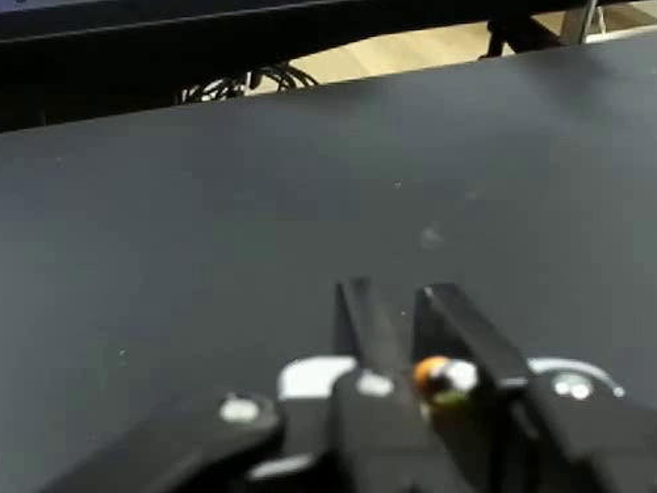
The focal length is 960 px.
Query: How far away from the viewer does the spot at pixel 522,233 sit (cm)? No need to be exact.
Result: 39 centimeters.
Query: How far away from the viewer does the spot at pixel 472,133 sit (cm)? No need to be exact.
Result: 44 centimeters.
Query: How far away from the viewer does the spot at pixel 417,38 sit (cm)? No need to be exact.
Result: 56 centimeters.
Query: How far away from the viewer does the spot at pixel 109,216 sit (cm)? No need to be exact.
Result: 38 centimeters.
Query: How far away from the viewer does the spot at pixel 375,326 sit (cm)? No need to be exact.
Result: 15 centimeters.
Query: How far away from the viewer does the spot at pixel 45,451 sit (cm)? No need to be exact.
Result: 29 centimeters.
